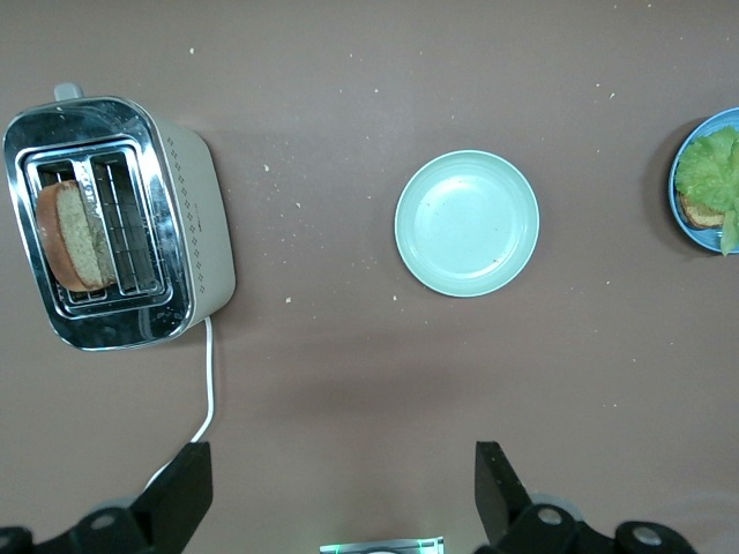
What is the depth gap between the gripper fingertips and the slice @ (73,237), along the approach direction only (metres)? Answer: 0.247 m
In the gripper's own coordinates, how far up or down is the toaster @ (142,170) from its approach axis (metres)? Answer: 0.146 m up
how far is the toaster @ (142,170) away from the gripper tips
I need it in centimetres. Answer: 37.9 cm
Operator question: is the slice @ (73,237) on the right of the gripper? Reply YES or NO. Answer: NO
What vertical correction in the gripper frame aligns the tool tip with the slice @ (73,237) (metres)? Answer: 0.082 m up
